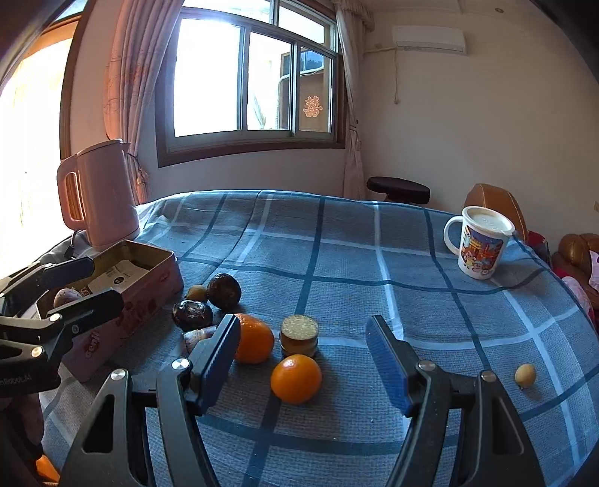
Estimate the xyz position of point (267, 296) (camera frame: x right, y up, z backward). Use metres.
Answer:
(-0.041, -0.046, -0.268)

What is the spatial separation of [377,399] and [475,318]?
7.07 inches

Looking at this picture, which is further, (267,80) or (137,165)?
(267,80)

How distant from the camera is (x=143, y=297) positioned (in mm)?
212

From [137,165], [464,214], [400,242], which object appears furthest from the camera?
[137,165]

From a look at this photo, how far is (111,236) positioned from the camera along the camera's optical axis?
365 millimetres

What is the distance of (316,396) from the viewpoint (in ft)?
0.52

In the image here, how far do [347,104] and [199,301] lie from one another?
2448mm

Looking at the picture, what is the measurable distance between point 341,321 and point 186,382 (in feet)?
0.62

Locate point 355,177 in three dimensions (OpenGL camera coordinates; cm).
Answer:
(56.6, 86.0, -230.8)

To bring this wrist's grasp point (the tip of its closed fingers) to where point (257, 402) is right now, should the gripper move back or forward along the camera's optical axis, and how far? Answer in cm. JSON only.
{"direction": "forward", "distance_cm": 2.3}

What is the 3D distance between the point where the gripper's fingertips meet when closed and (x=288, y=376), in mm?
52

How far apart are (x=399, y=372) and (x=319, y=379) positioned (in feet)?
0.32

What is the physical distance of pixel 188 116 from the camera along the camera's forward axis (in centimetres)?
106.3

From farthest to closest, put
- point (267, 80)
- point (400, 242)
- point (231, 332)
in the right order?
point (267, 80), point (400, 242), point (231, 332)

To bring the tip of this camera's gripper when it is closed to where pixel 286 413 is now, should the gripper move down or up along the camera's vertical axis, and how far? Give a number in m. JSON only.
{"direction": "down", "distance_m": 0.081}

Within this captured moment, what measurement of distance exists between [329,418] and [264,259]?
0.24 m

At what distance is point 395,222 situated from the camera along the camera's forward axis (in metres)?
0.40

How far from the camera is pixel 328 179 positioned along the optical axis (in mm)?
2205

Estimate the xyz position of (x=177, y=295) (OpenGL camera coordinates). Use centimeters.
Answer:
(-16.0, -4.8, -26.2)

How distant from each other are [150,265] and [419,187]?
7.010 feet

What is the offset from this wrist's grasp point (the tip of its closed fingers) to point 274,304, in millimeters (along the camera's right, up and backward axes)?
(-32, -16, -127)

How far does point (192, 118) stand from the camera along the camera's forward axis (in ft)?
3.59

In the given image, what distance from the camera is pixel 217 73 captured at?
1057 mm

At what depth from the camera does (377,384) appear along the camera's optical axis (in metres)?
0.17

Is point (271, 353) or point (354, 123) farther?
point (354, 123)

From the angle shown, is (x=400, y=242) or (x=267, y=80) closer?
(x=400, y=242)
